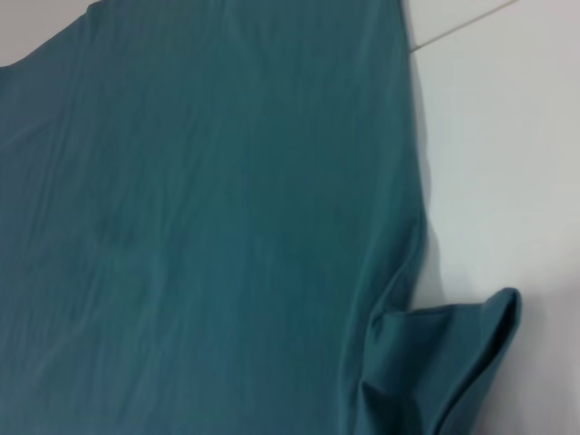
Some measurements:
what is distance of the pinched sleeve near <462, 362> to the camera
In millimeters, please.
223 millimetres.
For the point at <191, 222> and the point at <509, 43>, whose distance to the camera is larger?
The point at <191, 222>.
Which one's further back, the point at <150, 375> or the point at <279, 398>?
The point at <150, 375>.
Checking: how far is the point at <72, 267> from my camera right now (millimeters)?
421 millimetres.
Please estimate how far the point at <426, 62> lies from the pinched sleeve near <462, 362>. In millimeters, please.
165 millimetres.
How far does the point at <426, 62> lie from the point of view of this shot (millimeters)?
303 millimetres.
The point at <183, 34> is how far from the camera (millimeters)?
471 millimetres.
